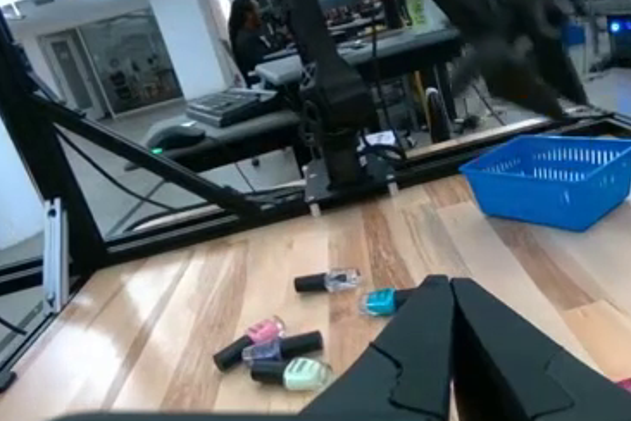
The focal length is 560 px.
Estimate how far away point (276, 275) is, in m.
0.59
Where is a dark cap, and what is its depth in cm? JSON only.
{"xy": [268, 371], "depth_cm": 41.2}
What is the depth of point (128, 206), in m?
0.84
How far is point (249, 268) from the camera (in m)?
0.63
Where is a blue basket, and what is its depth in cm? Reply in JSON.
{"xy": [552, 182], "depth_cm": 50.2}
